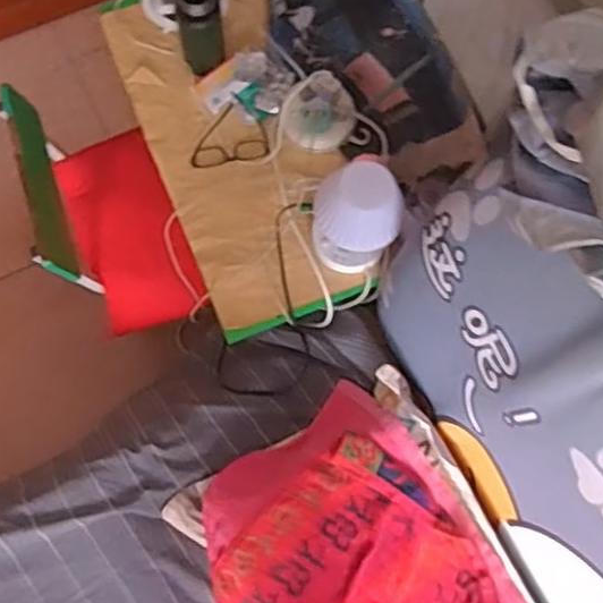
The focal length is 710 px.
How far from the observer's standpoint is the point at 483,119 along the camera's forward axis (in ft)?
3.41

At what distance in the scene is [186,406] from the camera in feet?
3.99

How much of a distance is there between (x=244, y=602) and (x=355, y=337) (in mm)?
437

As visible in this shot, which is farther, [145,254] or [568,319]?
[145,254]

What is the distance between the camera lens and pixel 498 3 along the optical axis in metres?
0.90

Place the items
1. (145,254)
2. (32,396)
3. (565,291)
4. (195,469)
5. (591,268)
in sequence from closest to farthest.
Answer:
(591,268) < (565,291) < (195,469) < (145,254) < (32,396)

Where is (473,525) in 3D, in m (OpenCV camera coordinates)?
(0.255, 0.330, 1.080)

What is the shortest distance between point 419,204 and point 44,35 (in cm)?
138.7

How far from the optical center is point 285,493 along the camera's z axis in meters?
1.07

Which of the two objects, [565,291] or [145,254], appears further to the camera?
[145,254]

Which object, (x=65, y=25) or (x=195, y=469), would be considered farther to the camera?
(x=65, y=25)

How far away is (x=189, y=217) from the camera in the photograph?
1.21 m

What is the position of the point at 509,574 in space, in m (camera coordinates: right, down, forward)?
(0.306, 0.398, 1.076)

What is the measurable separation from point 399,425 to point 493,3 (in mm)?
620

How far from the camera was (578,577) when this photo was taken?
3.966 ft

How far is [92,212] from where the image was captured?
1.37m

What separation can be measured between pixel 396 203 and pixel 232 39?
0.54 m

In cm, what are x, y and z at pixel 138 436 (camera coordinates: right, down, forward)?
(-26.6, 22.0, 119.4)

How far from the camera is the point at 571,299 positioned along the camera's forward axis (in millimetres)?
761

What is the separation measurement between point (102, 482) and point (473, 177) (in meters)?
0.74

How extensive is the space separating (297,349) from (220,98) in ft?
1.52

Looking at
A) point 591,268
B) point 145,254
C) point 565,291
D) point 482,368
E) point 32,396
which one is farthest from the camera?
point 32,396

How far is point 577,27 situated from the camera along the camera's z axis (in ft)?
2.10
